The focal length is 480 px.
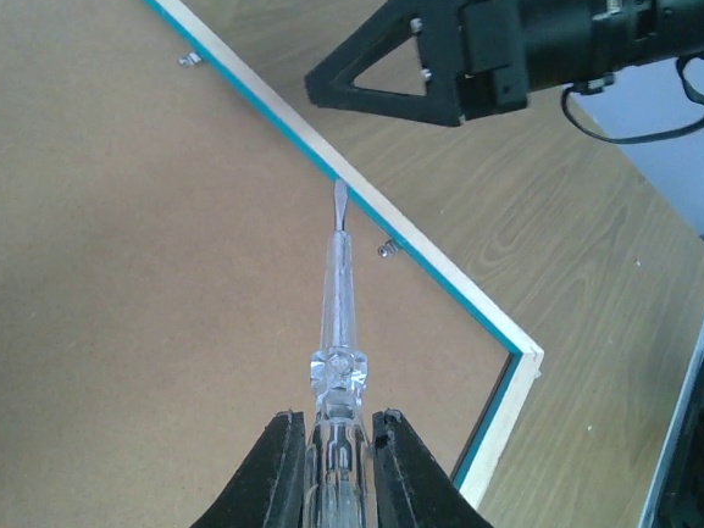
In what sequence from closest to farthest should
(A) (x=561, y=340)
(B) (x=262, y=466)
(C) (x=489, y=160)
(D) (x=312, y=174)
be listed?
(B) (x=262, y=466) → (D) (x=312, y=174) → (A) (x=561, y=340) → (C) (x=489, y=160)

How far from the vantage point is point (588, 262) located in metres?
0.425

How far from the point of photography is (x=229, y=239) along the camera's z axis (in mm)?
271

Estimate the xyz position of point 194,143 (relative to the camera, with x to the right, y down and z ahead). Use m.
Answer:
(-0.096, -0.073, 0.289)

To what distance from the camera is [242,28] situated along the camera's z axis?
1.165 feet

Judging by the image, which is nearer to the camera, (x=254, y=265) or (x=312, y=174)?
(x=254, y=265)

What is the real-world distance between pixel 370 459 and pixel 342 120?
12.66 inches

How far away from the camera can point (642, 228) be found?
0.491m

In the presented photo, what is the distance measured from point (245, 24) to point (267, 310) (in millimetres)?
229

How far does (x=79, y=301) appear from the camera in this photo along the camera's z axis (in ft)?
0.724

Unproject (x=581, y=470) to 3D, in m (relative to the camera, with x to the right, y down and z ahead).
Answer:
(0.155, 0.139, 0.323)

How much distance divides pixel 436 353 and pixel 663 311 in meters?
0.271

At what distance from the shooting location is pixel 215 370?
23.6 cm

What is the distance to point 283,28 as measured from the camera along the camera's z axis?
37.5 cm

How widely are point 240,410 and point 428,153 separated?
0.835 ft

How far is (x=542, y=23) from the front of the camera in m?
0.210

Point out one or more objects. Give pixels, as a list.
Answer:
- clear-handled screwdriver (339,326)

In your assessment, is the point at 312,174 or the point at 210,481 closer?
the point at 210,481
